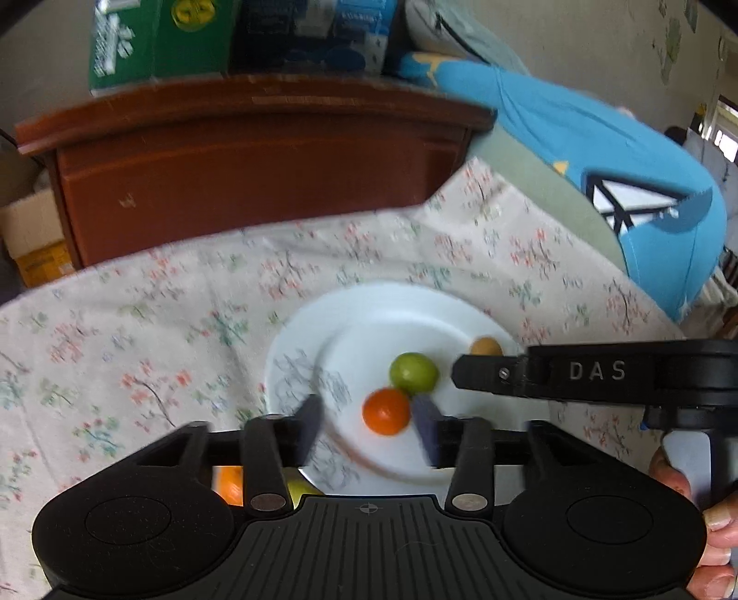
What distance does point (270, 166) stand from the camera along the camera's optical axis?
0.29 meters

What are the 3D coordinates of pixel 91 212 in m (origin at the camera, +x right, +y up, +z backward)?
(-0.243, 0.093, -0.216)

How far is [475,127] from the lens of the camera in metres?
0.35

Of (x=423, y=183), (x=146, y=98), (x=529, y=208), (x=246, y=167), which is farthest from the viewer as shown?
(x=423, y=183)

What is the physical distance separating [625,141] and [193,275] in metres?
0.42

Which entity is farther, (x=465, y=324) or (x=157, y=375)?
(x=465, y=324)

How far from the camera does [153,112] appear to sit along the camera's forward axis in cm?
18.5

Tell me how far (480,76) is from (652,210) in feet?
0.90

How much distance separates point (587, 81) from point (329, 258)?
119.0 cm

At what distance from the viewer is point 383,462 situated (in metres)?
0.19

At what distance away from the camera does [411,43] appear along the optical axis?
1.447ft

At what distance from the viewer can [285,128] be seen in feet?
0.87

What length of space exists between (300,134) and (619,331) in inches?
14.08

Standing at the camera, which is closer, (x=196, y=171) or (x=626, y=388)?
(x=626, y=388)

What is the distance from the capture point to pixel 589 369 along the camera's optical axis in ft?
0.30

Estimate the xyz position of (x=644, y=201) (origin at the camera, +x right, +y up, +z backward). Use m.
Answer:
(0.253, 0.109, -0.229)

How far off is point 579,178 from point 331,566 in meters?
0.37

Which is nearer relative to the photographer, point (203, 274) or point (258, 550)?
point (258, 550)

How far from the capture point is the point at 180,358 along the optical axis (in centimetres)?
22.0

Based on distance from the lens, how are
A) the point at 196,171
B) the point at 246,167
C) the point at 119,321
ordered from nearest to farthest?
the point at 119,321
the point at 196,171
the point at 246,167

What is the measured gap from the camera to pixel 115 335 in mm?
219

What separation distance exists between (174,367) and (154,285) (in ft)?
0.32

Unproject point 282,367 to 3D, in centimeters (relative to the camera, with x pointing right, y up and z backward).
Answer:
(-5.7, -3.1, -21.9)
